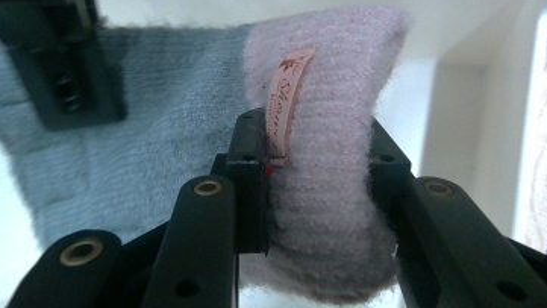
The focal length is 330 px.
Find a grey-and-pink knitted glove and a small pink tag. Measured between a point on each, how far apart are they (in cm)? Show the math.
Grey-and-pink knitted glove: at (202, 141), depth ≈ 10.0 cm
Small pink tag: at (290, 98), depth ≈ 9.0 cm
Gap across the image ≈ 2.9 cm
Depth gap = 10.0 - 9.0 = 1.0 cm
Total distance = √(gap across the image² + depth gap²) = √(2.9² + 1.0²) = 3.1 cm
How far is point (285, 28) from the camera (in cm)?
11.1
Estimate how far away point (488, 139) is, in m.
0.183
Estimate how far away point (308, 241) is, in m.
0.080
